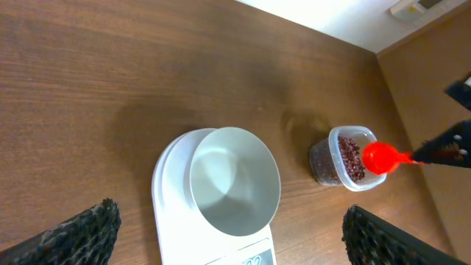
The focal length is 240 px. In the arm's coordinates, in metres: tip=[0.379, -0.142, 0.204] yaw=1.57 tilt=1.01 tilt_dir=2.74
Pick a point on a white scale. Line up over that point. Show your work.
White scale: at (193, 244)
Going straight down, the gripper lands at: (130, 232)
Offset right in the picture ≈ 0.066 m
Offset up in the picture ≈ -0.010 m
Picture right, in the arm's axes = (cos(yaw), sin(yaw)) = (cos(1.57), sin(1.57)) = (0.001, 1.000)
Picture up, in the arm's axes = (-sin(yaw), cos(yaw)) = (-1.000, 0.001)
Move = offset right · picture right + offset up · picture up = 0.066 · (0.001, 1.000) + (-0.010) · (-1.000, 0.001) = (0.010, 0.066) m
Target = tip + move = (0.379, -0.142) + (0.010, 0.066) = (0.389, -0.076) m
Distance to move = √(0.010² + 0.066²) = 0.067 m
Lined up before the move (within 0.02 m)? 0.067 ≥ 0.02, so no
